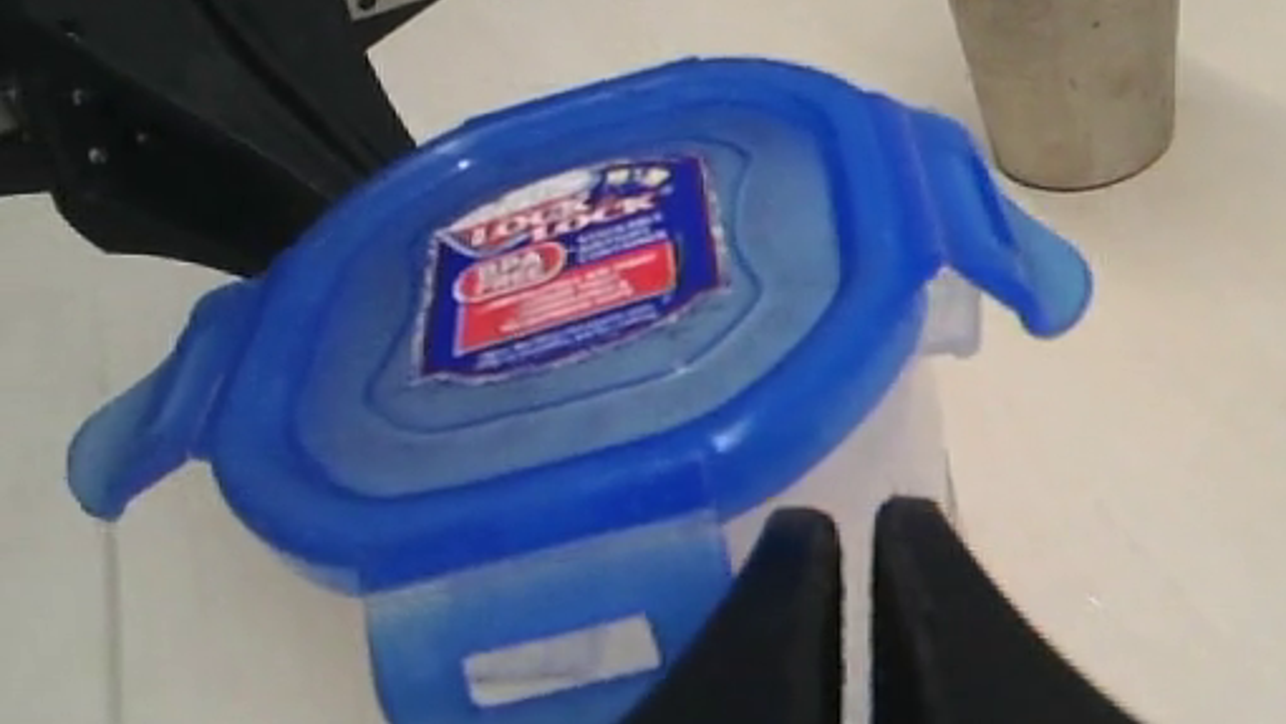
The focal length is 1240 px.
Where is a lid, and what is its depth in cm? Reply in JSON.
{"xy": [619, 306], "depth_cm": 13.9}
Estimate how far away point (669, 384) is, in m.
0.127
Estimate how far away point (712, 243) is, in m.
0.144
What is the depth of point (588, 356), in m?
0.134
